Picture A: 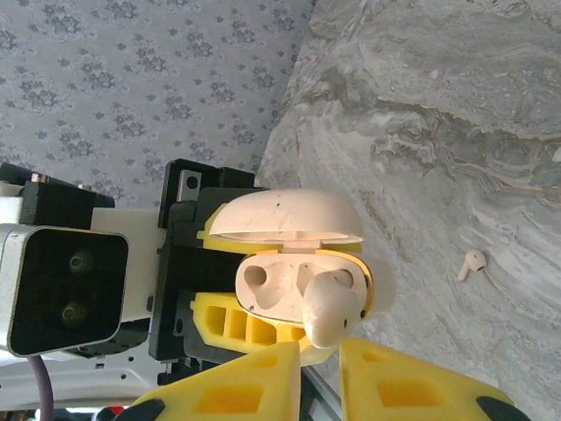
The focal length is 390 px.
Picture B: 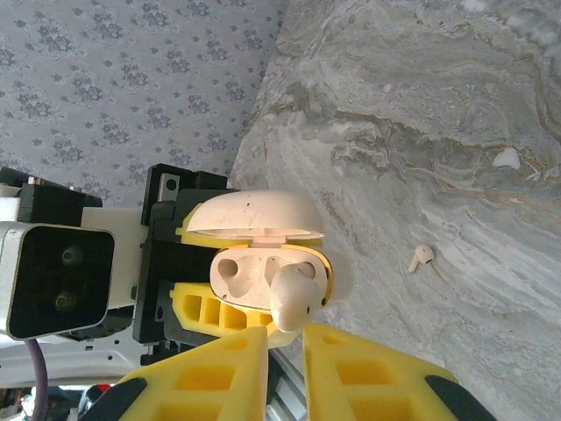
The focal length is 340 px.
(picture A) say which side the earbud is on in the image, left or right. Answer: right
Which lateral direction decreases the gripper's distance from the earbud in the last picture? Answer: right
